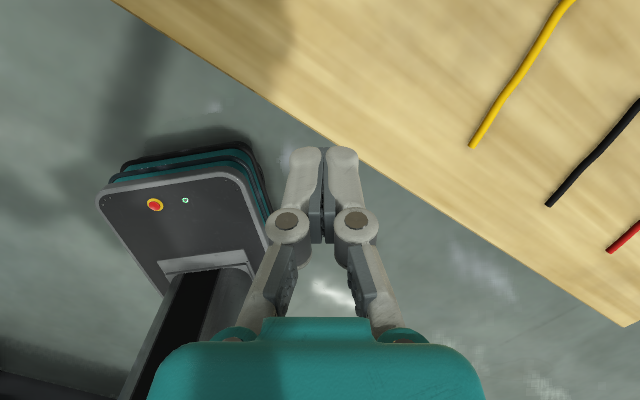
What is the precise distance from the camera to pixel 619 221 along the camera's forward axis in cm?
30.5

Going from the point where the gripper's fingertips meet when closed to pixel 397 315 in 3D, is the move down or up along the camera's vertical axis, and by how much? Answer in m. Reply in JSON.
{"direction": "down", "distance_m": 0.034}

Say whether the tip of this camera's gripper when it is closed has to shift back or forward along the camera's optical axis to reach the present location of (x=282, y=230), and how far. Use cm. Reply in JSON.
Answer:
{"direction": "back", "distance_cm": 2.7}

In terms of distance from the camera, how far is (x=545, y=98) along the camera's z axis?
0.778 ft

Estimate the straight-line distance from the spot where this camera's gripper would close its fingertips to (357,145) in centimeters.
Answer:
14.6

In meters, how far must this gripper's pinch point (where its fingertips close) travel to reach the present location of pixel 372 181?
1.190

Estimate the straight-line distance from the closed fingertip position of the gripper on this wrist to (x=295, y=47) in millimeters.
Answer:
135

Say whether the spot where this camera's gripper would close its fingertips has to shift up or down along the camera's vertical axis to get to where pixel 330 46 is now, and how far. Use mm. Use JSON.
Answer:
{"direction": "up", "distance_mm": 93}

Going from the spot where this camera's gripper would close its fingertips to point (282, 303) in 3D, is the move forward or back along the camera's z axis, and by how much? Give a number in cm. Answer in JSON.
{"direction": "back", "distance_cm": 3.5}

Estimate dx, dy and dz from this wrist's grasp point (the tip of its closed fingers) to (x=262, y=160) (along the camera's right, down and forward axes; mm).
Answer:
(-215, -140, 1115)

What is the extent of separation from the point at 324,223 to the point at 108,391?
2.983m

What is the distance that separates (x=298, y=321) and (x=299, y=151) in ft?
0.224

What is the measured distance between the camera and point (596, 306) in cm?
37.9

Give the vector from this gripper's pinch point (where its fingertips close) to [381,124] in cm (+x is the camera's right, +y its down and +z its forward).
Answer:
(4.5, -5.0, 12.9)

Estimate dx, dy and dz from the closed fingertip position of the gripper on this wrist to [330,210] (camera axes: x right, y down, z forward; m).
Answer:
(0.002, 0.010, -0.021)

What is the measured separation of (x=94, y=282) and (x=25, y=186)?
1.878ft

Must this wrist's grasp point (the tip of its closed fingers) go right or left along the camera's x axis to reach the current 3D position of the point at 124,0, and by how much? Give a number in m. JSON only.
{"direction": "left", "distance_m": 0.120}

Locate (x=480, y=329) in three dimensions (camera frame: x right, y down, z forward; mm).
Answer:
(909, 734, 1880)

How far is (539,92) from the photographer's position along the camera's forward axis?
0.235 m

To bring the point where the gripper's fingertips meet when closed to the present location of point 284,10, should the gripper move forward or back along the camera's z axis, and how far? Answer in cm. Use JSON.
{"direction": "forward", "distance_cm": 8.5}
